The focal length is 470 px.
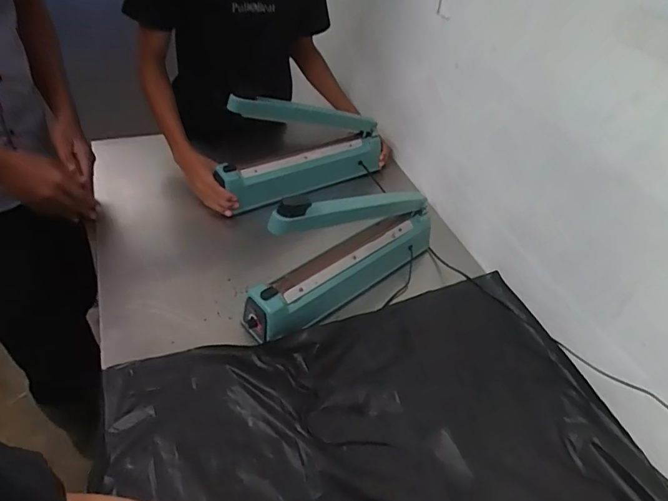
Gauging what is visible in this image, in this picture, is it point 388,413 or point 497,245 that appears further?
point 497,245

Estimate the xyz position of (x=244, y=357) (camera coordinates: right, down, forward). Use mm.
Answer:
(-136, 162, 720)

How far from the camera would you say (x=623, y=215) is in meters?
0.671

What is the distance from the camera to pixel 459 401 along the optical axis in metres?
0.701

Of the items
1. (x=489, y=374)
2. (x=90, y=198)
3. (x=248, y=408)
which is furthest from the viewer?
(x=90, y=198)

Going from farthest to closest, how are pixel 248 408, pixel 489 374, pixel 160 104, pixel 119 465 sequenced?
pixel 160 104
pixel 489 374
pixel 248 408
pixel 119 465

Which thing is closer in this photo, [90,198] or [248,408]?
[248,408]

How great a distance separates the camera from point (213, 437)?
65.2 centimetres

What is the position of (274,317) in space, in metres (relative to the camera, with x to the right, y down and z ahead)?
(-0.090, 0.101, 0.714)

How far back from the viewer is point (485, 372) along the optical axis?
0.744 metres

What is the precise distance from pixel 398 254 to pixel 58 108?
2.521 feet

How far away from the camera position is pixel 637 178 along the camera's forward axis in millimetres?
648

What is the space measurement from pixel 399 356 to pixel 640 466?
368 millimetres

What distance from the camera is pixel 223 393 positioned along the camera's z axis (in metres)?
0.686

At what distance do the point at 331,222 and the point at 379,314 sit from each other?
0.219m

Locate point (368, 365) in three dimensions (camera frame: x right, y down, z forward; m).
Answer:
(0.054, 0.180, 0.740)

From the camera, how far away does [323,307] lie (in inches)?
30.74

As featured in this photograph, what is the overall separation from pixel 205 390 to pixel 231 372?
0.044m

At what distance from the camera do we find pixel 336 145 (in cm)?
105.1

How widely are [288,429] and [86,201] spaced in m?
0.538

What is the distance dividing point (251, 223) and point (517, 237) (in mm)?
533

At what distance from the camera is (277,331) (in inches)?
28.81
